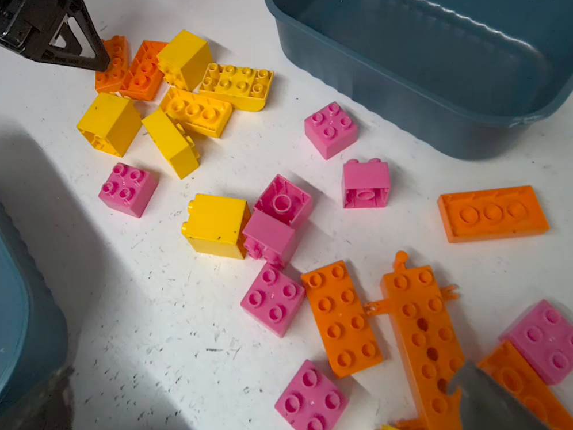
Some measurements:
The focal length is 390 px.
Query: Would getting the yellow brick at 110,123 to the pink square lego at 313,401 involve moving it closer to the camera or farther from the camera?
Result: closer
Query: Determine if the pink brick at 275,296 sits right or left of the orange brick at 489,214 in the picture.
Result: left
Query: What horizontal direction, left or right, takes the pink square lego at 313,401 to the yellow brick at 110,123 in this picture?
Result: left
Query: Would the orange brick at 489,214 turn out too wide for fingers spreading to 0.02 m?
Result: Yes
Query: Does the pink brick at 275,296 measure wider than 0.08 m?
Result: No
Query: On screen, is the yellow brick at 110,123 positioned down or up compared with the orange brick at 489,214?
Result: up
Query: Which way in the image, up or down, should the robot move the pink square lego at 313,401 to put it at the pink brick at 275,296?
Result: up
